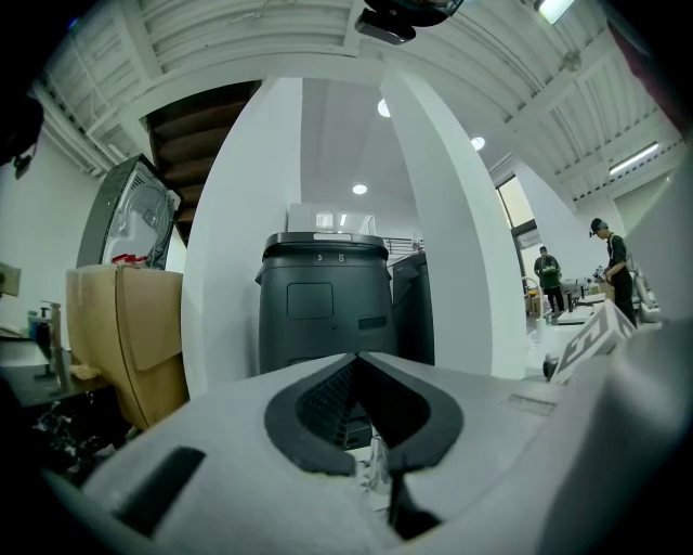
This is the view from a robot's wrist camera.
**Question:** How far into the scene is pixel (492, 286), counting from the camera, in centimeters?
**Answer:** approx. 33.7 cm

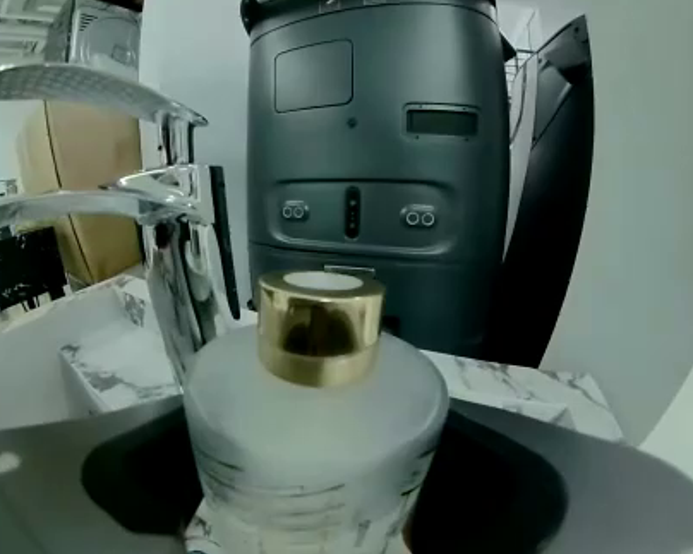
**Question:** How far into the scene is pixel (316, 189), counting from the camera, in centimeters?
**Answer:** approx. 45.5 cm

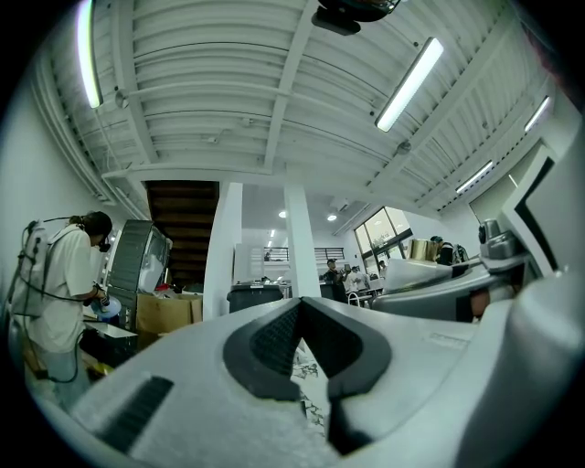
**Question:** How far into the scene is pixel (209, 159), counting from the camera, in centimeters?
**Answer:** approx. 150.7 cm

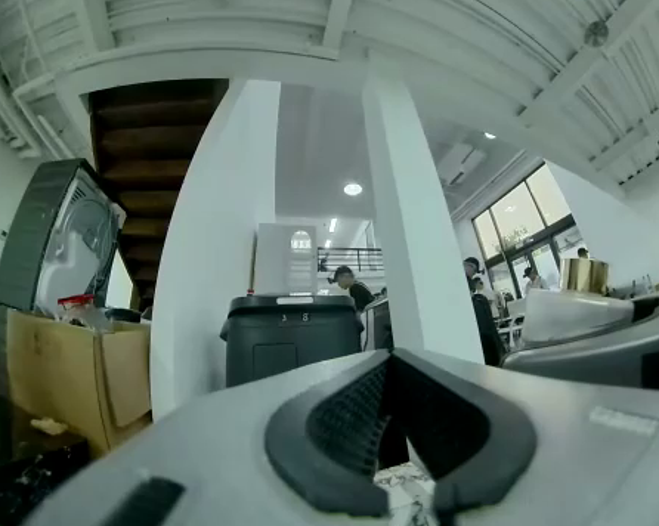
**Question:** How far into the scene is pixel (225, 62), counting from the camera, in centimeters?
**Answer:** approx. 106.8 cm

